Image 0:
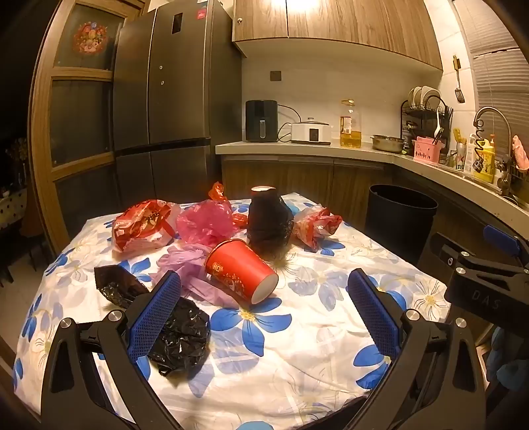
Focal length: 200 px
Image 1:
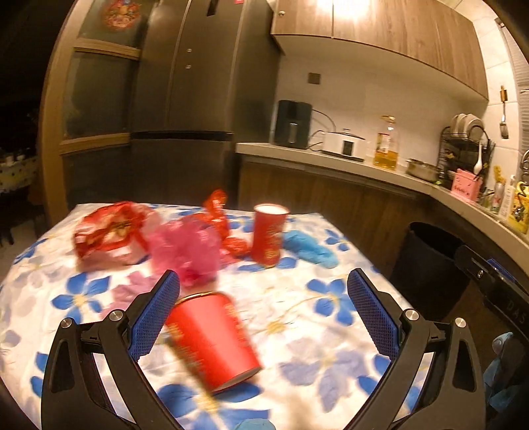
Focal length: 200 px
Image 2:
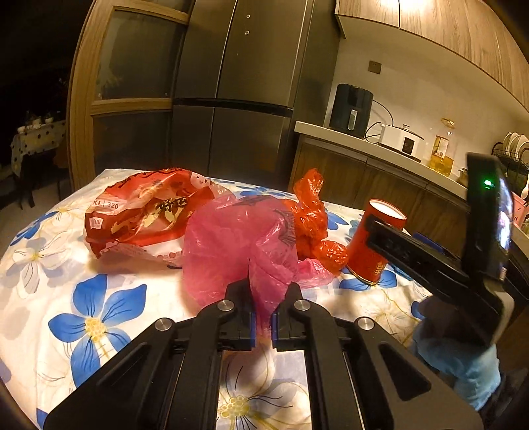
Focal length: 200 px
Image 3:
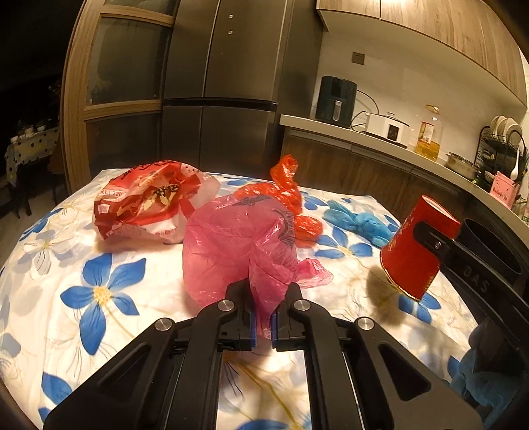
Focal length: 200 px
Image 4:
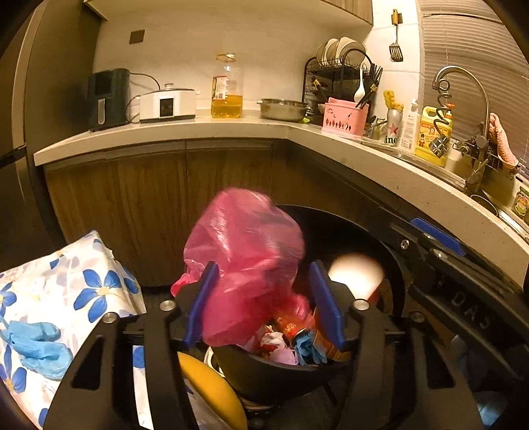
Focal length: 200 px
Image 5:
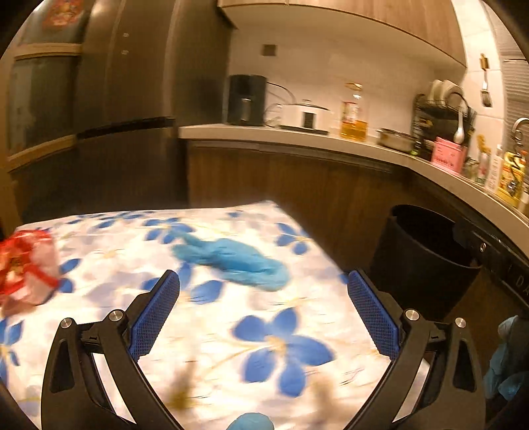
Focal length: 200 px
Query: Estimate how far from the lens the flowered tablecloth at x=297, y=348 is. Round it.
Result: Roughly 17 cm.
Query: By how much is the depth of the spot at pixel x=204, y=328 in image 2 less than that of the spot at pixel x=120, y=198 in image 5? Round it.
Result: 77 cm.
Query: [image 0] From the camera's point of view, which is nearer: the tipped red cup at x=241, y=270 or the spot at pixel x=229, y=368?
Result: The spot at pixel x=229, y=368.
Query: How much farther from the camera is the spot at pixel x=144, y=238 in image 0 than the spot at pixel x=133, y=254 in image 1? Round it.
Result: 7 cm.
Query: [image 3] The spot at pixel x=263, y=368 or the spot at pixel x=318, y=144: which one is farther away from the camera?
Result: The spot at pixel x=318, y=144.
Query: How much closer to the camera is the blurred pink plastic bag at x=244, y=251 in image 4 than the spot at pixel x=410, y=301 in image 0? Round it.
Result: 11 cm.
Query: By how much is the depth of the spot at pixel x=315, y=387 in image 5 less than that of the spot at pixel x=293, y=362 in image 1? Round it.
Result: 5 cm.
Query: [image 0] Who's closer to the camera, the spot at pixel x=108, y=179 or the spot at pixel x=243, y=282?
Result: The spot at pixel x=243, y=282.
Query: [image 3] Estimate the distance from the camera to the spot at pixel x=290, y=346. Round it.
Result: Roughly 6 cm.
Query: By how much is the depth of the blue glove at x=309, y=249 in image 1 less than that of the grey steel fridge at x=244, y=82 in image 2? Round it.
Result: 38 cm.
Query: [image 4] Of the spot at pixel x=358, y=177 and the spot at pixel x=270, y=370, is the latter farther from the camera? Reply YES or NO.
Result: NO.
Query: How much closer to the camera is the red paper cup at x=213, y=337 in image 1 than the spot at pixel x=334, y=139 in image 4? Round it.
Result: 28 cm.
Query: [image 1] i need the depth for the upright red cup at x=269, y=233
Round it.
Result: Roughly 30 cm.
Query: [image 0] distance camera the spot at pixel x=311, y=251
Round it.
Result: Roughly 37 cm.
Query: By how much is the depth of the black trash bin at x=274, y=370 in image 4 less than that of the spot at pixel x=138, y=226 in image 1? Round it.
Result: 16 cm.
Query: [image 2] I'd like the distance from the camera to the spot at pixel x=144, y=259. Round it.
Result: Roughly 17 cm.
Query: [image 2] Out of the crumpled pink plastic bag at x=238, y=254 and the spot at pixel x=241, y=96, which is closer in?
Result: The crumpled pink plastic bag at x=238, y=254.
